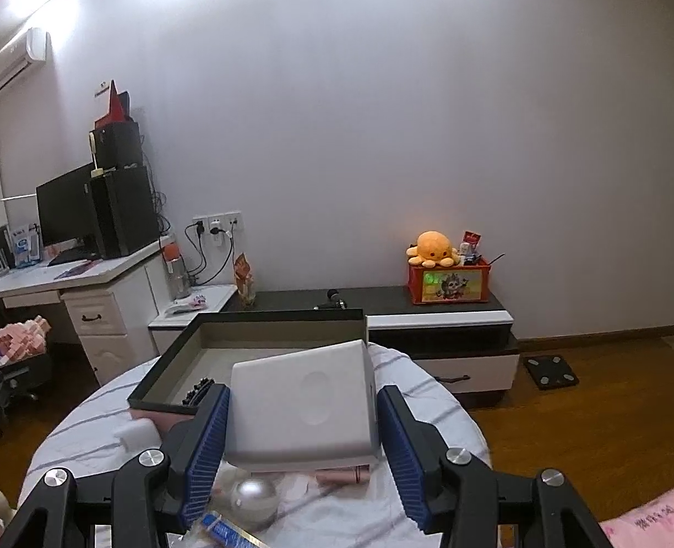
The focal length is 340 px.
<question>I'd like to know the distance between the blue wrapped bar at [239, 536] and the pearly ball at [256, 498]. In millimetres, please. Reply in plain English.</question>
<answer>The distance from the blue wrapped bar at [239, 536] to the pearly ball at [256, 498] is 39 millimeters.</answer>
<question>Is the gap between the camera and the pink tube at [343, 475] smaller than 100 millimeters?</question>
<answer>No</answer>
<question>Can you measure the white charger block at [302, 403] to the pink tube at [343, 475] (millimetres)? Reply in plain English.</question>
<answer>Between the white charger block at [302, 403] and the pink tube at [343, 475], the distance is 224 millimeters.</answer>
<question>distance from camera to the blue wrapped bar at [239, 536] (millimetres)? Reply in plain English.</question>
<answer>The blue wrapped bar at [239, 536] sits 211 millimeters from the camera.</answer>
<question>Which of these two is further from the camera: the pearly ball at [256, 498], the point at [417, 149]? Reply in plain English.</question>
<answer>Of the pearly ball at [256, 498] and the point at [417, 149], the one farther from the camera is the point at [417, 149].</answer>
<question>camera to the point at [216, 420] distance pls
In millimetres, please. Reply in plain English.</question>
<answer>The depth of the point at [216, 420] is 88 millimeters.</answer>
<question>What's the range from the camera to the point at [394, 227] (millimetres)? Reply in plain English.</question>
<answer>The distance between the camera and the point at [394, 227] comes out to 1464 millimeters.</answer>
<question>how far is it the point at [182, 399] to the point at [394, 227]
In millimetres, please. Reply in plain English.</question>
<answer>The distance from the point at [182, 399] to the point at [394, 227] is 1216 millimeters.</answer>
